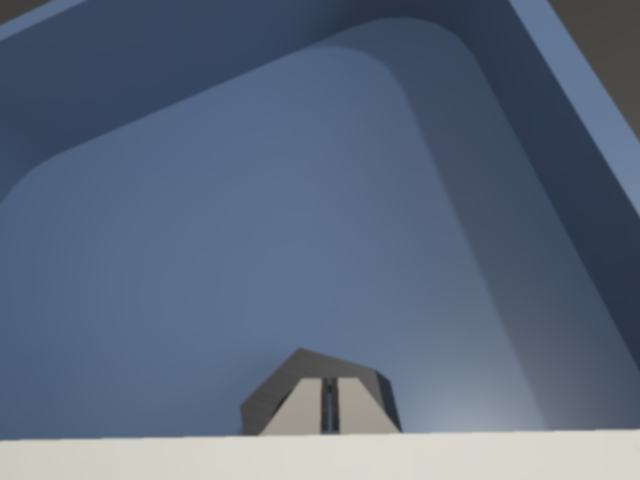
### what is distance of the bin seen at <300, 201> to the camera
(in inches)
7.9 inches.

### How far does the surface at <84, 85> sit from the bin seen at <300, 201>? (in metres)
My estimate is 0.095 metres.

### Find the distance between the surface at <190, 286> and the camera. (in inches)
About 7.9 inches from the camera.

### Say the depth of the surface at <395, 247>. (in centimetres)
That's 18.2 centimetres.

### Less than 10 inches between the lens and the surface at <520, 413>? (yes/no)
yes

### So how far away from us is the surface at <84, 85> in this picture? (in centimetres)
Roughly 21.6 centimetres.

